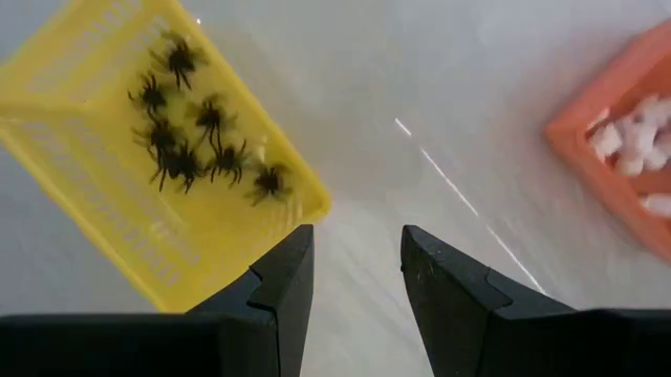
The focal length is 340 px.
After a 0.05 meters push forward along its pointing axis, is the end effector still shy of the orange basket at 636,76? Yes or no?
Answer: Yes
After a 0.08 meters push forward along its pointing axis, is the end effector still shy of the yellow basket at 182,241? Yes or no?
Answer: Yes
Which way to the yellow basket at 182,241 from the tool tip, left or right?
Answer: Left
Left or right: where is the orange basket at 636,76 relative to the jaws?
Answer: Right
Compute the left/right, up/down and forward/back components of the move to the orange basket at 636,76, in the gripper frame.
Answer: 0.139 meters right; 0.048 meters up; 0.080 meters forward
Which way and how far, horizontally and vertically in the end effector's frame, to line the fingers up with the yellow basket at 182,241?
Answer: 0.109 meters left; 0.056 meters down
